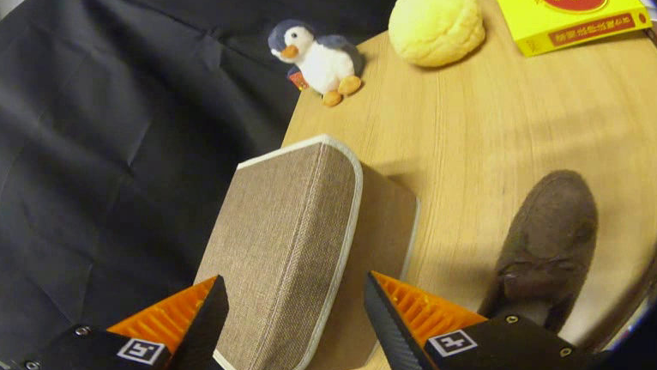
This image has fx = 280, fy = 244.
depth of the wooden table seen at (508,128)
30.5 cm

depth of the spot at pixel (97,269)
62.6 cm

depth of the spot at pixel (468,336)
7.7 cm

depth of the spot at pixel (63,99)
59.7 cm

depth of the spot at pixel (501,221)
27.1 cm

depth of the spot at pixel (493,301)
23.2 cm

